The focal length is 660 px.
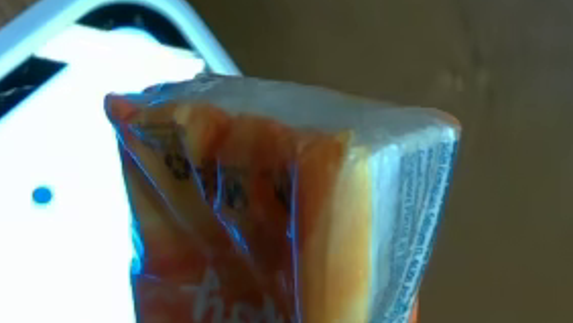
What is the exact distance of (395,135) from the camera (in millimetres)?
87

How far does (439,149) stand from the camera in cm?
9.3

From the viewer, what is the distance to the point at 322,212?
0.081m

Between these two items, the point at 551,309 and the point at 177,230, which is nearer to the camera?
the point at 177,230

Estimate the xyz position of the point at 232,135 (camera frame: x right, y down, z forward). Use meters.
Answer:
(-0.007, -0.004, 0.092)

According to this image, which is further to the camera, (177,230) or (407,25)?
(407,25)

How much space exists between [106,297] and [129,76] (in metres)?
0.049

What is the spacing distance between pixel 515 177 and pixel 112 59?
0.150 metres

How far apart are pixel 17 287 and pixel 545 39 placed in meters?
0.157

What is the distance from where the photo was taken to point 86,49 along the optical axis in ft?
0.474

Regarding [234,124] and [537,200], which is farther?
[537,200]

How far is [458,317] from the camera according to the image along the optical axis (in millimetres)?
297

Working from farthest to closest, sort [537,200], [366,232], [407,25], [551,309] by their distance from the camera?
[551,309], [537,200], [407,25], [366,232]

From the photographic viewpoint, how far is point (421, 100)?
230 mm

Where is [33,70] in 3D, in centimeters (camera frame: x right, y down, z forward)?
(-5.2, -1.9, 13.9)

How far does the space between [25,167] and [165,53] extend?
0.040 m

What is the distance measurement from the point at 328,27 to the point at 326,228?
158mm

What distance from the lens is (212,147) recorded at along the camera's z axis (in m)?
0.094

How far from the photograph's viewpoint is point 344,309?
0.269 ft

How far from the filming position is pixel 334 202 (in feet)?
0.264

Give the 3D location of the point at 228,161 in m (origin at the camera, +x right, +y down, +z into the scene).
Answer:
(-0.008, 0.000, 0.093)

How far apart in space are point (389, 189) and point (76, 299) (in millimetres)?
87

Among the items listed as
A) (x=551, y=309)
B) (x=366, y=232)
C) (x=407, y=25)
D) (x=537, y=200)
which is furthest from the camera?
(x=551, y=309)
